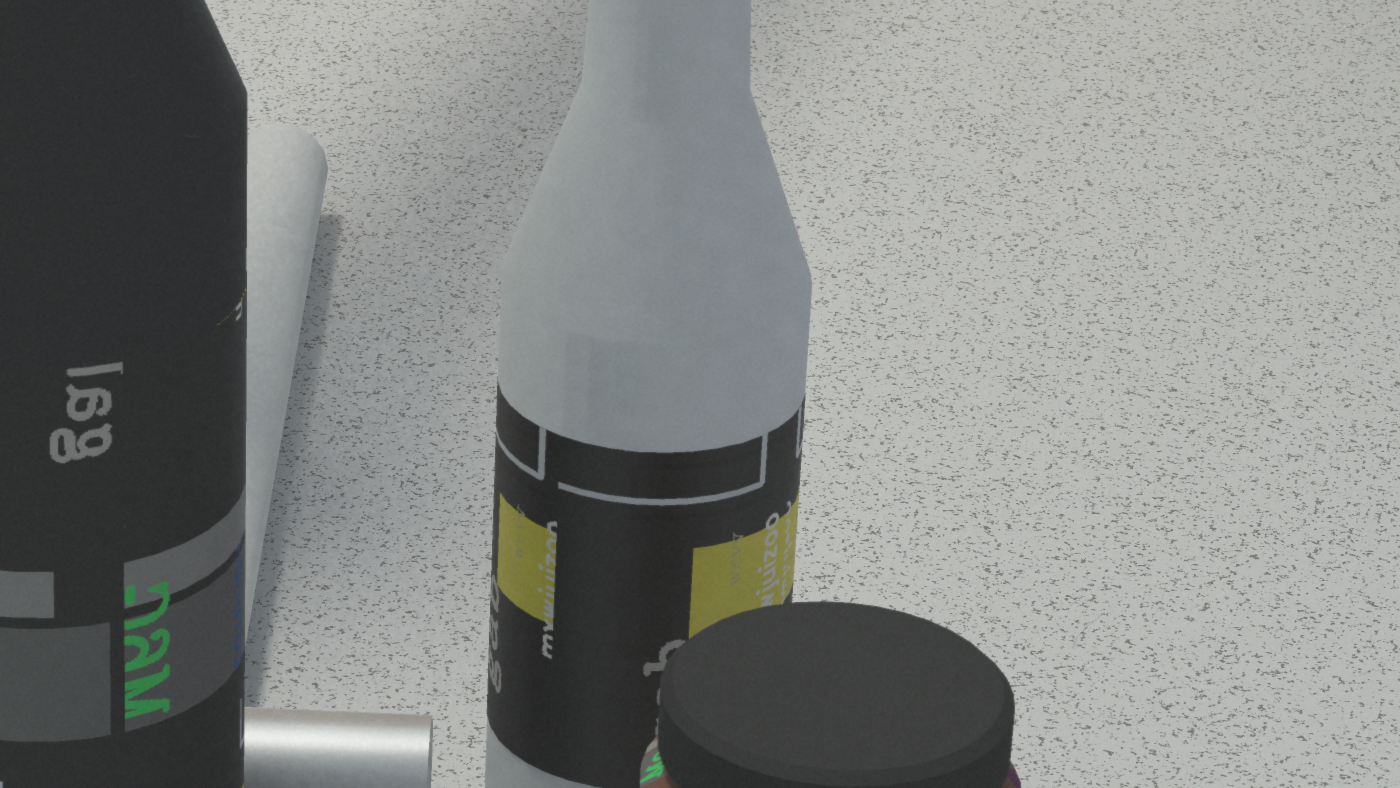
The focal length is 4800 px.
> At what distance from the camera does the point at (x=246, y=691) appear?
[A] 704 mm
[B] 1047 mm
B
> Which is the more faraway one, the point at (x=855, y=458) or the point at (x=1265, y=130)?
[A] the point at (x=1265, y=130)
[B] the point at (x=855, y=458)
A
> Would you say the point at (x=139, y=680) sits under 1100 mm away from the camera?
[A] Yes
[B] No
A
